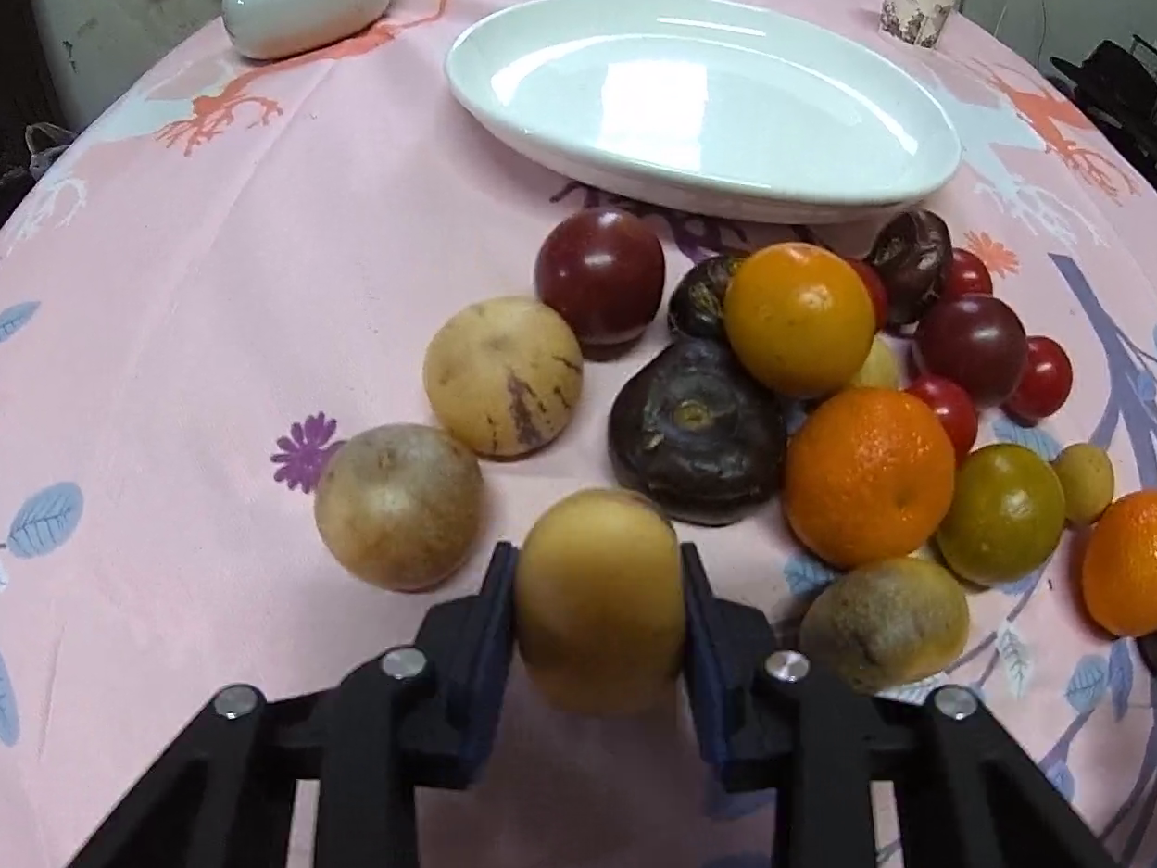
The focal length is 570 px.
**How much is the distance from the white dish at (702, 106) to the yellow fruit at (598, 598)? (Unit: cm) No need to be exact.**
25 centimetres

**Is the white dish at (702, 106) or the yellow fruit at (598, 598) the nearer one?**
the yellow fruit

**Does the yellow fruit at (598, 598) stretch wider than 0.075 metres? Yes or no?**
no

